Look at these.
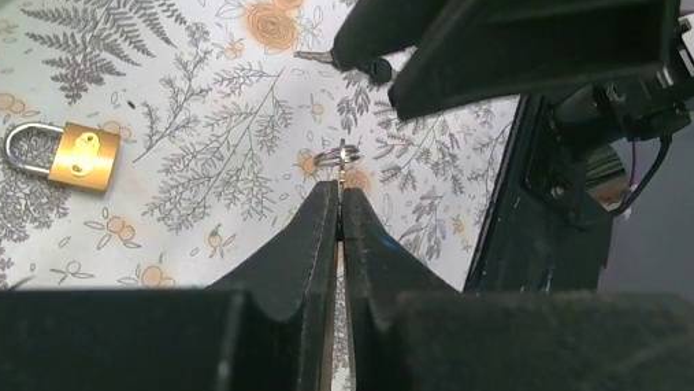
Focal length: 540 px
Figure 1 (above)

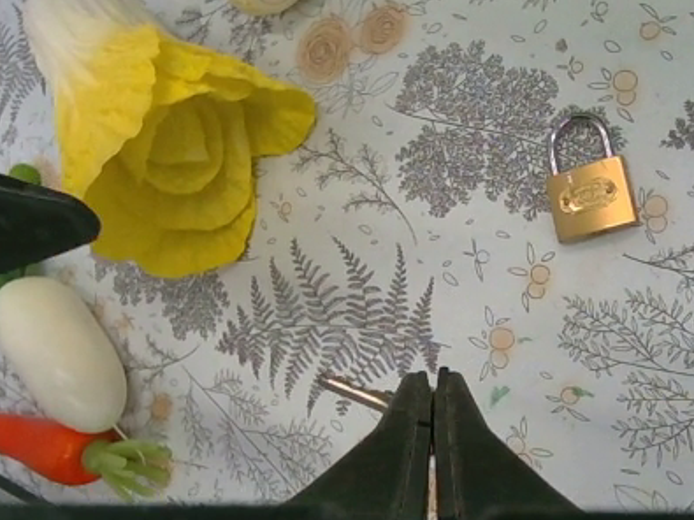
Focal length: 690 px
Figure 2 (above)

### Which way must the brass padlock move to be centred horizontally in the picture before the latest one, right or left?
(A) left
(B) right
B

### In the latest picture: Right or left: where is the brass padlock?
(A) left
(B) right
B

